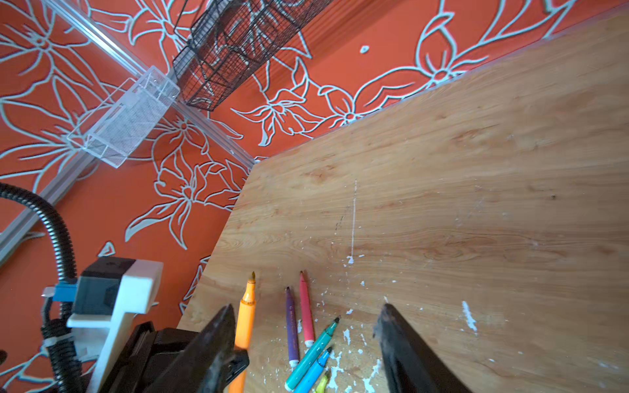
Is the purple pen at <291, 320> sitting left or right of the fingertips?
left
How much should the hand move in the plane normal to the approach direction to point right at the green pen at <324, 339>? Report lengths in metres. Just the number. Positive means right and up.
(0.029, -0.250)
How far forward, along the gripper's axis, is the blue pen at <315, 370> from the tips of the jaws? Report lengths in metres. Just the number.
0.111
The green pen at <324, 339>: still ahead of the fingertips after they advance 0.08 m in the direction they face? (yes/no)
Yes.
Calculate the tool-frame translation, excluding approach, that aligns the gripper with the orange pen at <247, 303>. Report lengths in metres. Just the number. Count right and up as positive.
(-0.053, -0.092)
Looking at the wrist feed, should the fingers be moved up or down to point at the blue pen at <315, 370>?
down
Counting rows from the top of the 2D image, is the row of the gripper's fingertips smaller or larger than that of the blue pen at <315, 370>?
Smaller.
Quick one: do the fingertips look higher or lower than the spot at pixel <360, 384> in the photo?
Higher.
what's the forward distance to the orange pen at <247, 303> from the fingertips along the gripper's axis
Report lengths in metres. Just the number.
0.077
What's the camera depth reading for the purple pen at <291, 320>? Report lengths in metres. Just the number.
0.392
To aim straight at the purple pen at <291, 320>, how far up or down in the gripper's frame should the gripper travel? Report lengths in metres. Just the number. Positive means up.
-0.282
